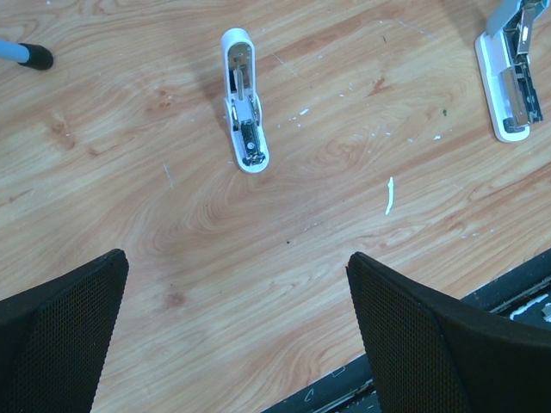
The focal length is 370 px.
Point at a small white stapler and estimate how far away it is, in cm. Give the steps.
Location: (238, 47)
Endpoints: (233, 28), (253, 173)
Span in pixels = sqrt((253 - 233)^2 + (173 - 28)^2) = 146 px
Actual span: about 11.2 cm
Distance = focal length * actual span / span in pixels = 370 * 11.2 / 146 = 28.4 cm
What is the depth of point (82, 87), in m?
0.318
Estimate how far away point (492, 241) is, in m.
0.334
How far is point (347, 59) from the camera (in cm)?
33.8
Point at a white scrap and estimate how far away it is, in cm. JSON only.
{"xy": [390, 206], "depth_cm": 32.9}
